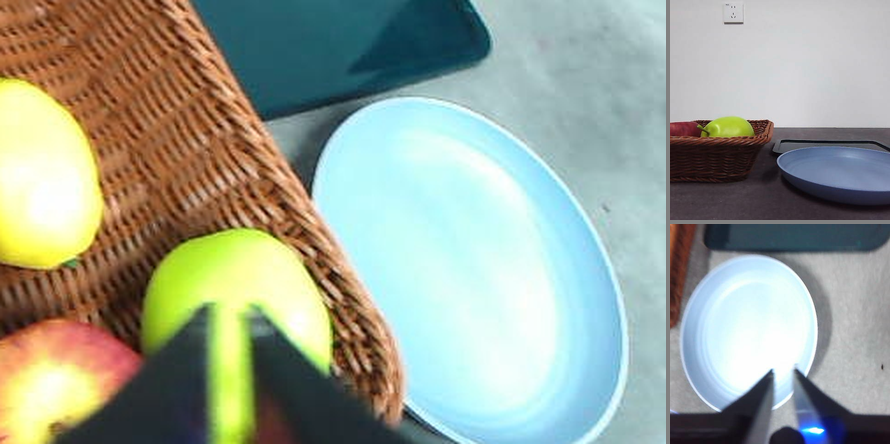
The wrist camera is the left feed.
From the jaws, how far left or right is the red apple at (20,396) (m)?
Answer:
left by 0.060 meters
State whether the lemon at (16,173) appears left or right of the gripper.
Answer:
left
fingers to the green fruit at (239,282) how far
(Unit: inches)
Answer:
5.9 inches
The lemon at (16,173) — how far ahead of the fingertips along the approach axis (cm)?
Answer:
14.7 centimeters
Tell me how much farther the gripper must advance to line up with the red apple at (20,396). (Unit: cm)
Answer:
7.7 centimeters
